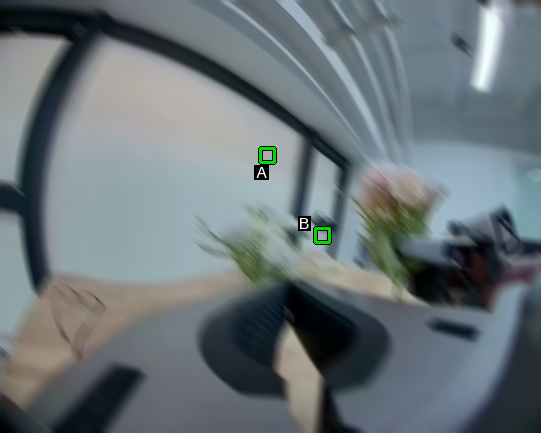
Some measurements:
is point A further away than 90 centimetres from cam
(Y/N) Y
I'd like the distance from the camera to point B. It's roughly 186.3 centimetres from the lens.
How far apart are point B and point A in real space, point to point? Somewhere around 121.8 centimetres.
